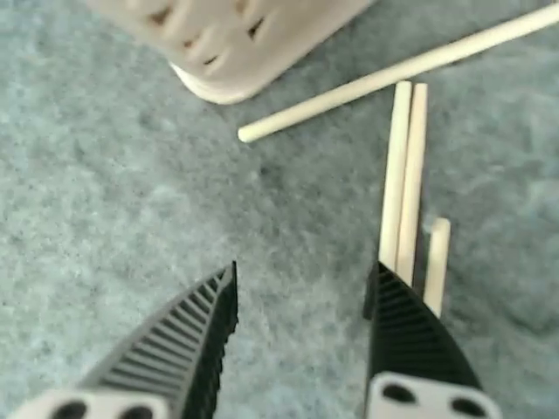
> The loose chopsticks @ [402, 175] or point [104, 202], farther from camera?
point [104, 202]
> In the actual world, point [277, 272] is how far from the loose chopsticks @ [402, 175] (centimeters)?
6.0 cm
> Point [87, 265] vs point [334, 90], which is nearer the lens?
point [334, 90]
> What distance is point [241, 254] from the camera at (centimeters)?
15.9 cm
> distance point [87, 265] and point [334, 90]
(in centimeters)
12.8 cm
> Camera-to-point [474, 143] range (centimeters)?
13.5 cm
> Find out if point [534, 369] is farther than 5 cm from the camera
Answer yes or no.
yes
